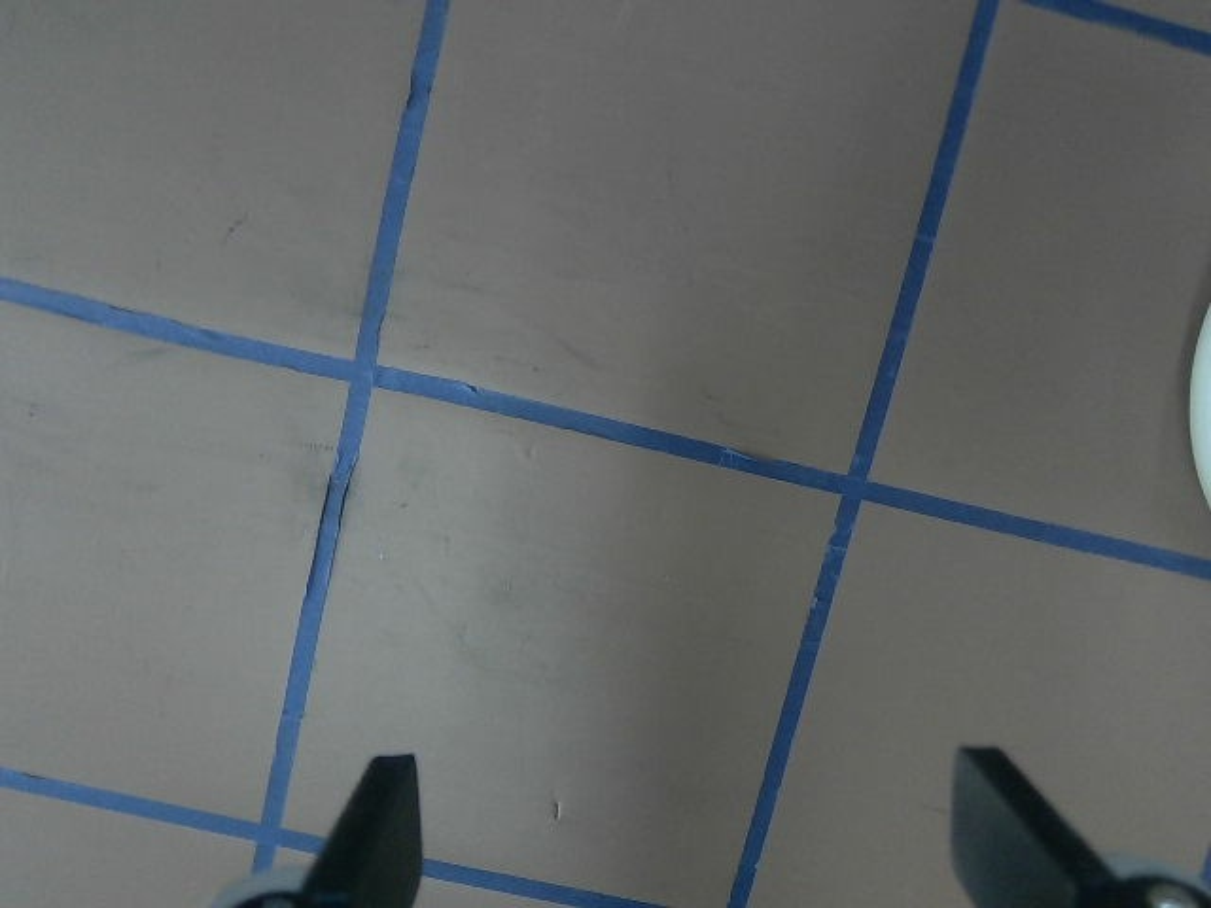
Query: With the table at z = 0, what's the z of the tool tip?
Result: The drop is 26.4 cm.
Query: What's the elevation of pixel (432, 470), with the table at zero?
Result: It's 0.0 cm up.
